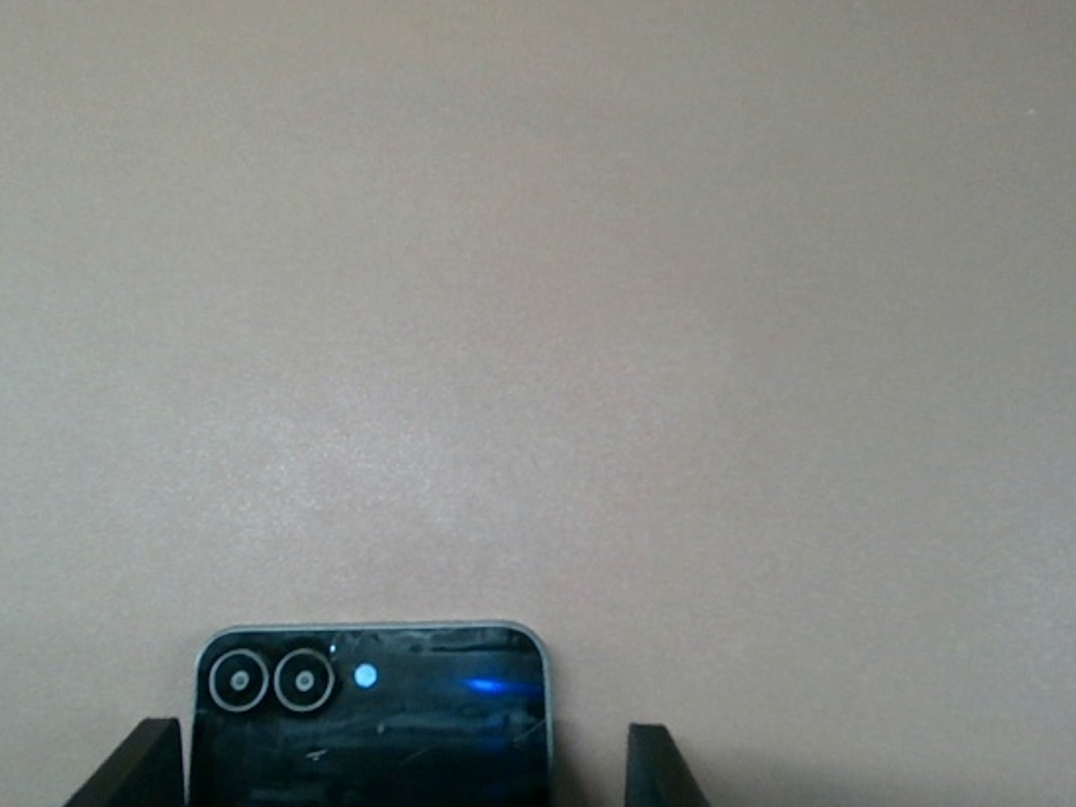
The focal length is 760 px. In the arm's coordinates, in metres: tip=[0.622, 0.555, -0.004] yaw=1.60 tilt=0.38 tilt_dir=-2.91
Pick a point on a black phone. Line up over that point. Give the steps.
Black phone: at (371, 762)
Where the gripper would land: (411, 743)
Offset right in the image ≈ -0.006 m
Offset up in the image ≈ -0.003 m
Image right, in the arm's axes = (cos(yaw), sin(yaw)) = (cos(1.60), sin(1.60)) = (-0.029, 1.000)
Image up, in the arm's axes = (-sin(yaw), cos(yaw)) = (-1.000, -0.029)
Move = offset right × image right + offset up × image up = -0.006 × (-0.029, 1.000) + (-0.003) × (-1.000, -0.029) = (0.003, -0.006) m
Goal = tip + move = (0.622, 0.555) + (0.003, -0.006) = (0.625, 0.549) m
Length of the move = √(0.003² + (-0.006)²) = 0.007 m
Lined up before the move (within 0.02 m)? 0.007 < 0.02, so yes
